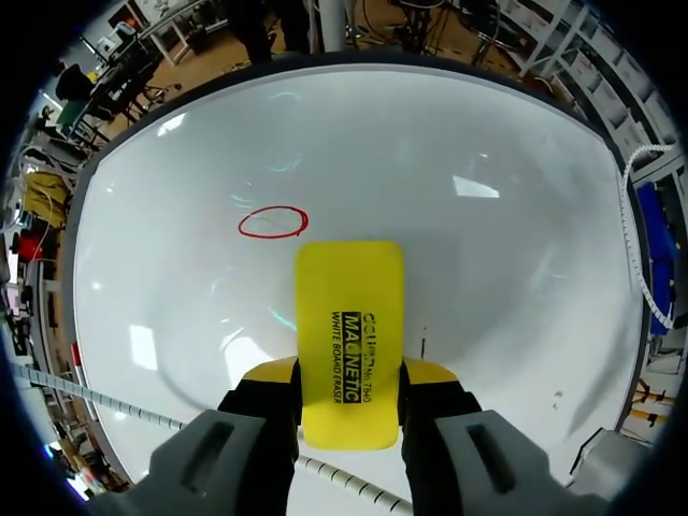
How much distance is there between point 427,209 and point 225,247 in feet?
0.43

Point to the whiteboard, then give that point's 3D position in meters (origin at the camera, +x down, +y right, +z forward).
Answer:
(483, 246), at (-0.010, 0.085, 0.126)

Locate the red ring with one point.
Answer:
(273, 221)

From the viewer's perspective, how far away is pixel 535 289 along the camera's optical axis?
121 millimetres

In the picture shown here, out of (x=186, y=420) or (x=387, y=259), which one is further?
(x=186, y=420)

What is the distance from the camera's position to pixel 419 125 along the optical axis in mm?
139

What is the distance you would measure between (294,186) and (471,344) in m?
0.15

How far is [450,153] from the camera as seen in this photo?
0.14 meters

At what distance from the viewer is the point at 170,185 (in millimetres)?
141

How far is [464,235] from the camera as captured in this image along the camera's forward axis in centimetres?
12.7

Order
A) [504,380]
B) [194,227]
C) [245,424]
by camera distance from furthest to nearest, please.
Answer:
[194,227], [504,380], [245,424]

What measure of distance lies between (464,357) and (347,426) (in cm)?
8.0

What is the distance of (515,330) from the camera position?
0.12 m

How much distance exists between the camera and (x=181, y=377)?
12.0cm

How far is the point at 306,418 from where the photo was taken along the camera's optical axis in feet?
0.28

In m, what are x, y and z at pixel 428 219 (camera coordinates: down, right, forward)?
(-0.026, 0.048, 0.129)

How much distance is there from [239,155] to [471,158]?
0.559 ft

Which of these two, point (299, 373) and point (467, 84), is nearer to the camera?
point (299, 373)

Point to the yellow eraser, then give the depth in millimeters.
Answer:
(349, 323), 90 millimeters

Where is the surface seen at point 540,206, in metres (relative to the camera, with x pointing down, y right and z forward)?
(-0.044, 0.151, 0.128)
